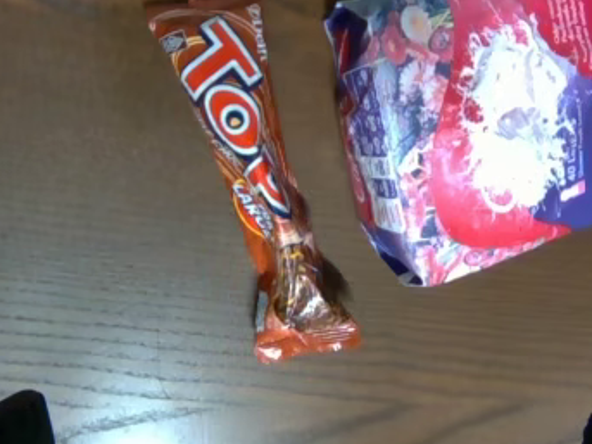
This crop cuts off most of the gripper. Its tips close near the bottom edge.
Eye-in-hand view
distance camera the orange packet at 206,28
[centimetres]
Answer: 23.4
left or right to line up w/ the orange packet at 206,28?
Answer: left
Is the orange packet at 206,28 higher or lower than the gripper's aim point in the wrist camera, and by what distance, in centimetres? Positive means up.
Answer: 4.3
